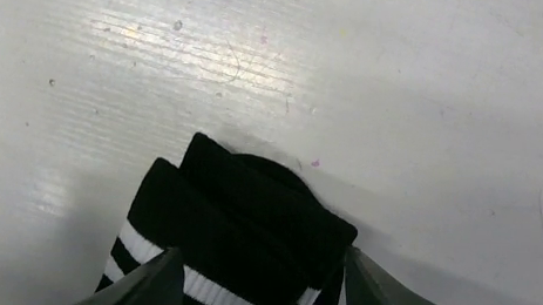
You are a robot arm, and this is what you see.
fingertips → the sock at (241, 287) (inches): 1.2
